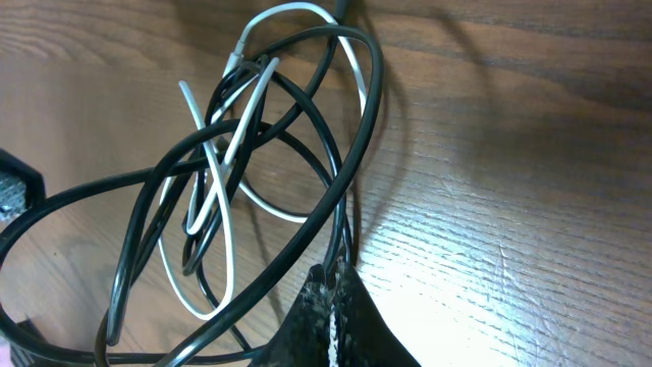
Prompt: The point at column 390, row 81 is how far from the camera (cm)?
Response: 15.3 cm

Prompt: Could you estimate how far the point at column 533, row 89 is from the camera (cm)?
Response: 12.3 cm

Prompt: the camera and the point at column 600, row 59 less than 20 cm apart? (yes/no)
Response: yes

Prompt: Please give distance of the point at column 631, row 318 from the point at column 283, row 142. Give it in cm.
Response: 16.6 cm

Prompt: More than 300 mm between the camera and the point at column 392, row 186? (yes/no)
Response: no

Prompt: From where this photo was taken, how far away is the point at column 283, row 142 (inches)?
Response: 7.5 in

